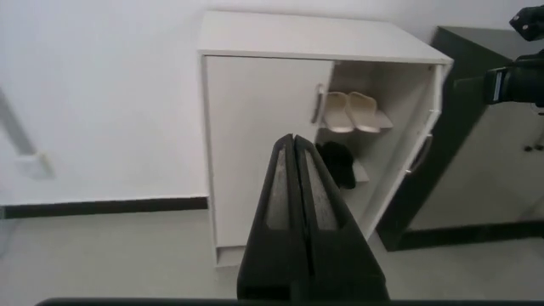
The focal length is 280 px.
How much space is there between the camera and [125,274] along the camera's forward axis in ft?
1.410

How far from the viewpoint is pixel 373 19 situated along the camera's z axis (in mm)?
386

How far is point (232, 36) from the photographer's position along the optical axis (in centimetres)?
26.2

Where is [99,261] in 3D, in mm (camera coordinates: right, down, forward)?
(-275, 170, 439)

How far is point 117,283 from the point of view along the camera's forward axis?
0.420 m

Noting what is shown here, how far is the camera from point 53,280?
41.2cm

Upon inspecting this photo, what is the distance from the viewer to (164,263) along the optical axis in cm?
45.5

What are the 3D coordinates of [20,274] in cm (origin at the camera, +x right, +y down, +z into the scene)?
(-37.6, 18.0, 41.4)

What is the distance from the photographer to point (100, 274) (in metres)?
0.425

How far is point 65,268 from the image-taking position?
0.427 meters

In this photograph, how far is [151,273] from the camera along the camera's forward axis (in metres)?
0.437

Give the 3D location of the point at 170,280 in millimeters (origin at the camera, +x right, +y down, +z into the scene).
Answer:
(-160, 199, 436)
